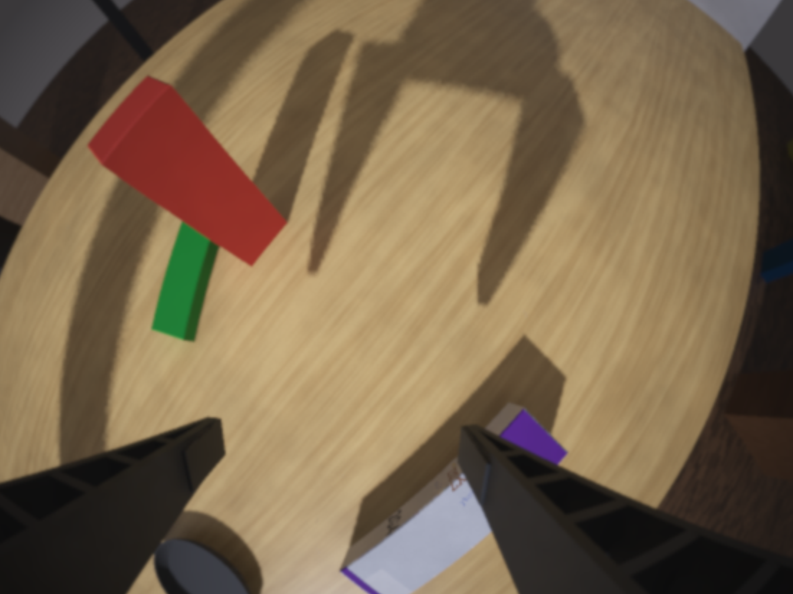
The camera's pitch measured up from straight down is 12 deg.
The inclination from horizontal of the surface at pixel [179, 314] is 1 deg.
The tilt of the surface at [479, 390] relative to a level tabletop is 0 deg.
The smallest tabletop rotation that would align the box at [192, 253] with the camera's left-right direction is 79 deg.
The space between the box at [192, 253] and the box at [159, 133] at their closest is 0.009 metres.
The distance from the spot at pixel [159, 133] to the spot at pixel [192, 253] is 0.111 metres.
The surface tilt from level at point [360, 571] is 0 deg.
